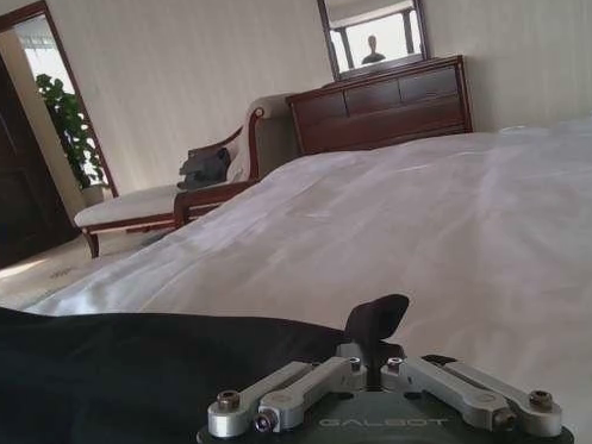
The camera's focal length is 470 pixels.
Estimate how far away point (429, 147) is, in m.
1.229
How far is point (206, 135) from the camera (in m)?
3.913
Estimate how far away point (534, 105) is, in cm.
315.4
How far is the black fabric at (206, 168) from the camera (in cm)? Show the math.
True size ≈ 37.9 cm
Edges: (182, 175), (231, 162)
Size in the image = √((231 − 182)² + (175 − 162)²) = 51 px
Depth = focal length × true size / size in the image = 470 × 37.9 / 51 = 349.3 cm
